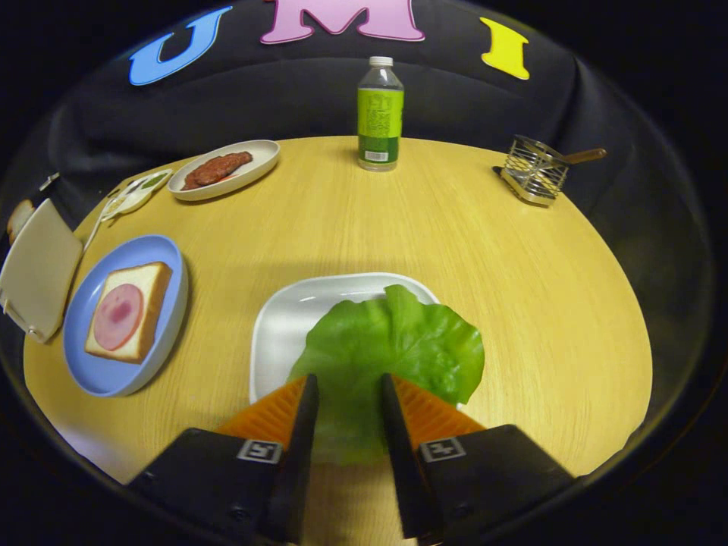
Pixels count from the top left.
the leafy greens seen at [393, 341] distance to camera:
0.148m
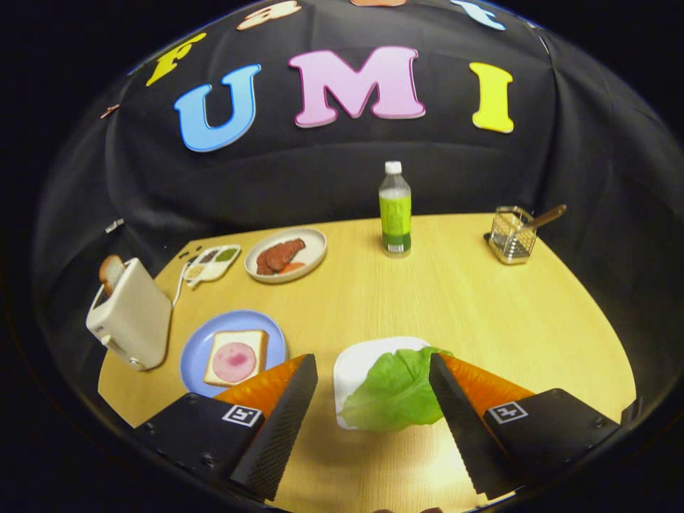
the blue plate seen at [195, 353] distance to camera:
0.309m
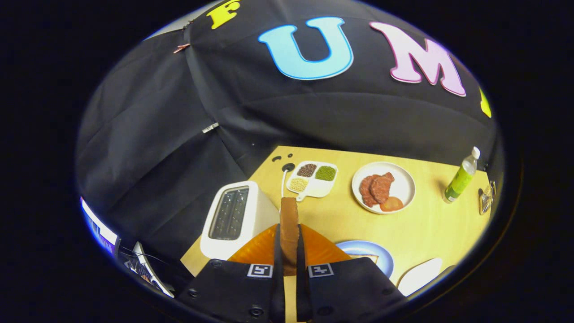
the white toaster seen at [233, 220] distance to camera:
0.247m
